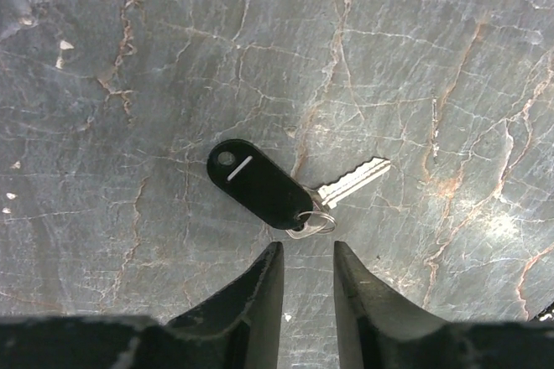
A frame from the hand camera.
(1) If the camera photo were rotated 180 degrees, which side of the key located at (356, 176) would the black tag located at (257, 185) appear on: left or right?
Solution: right
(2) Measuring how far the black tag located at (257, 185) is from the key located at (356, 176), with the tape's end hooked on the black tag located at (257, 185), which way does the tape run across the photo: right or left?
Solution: right
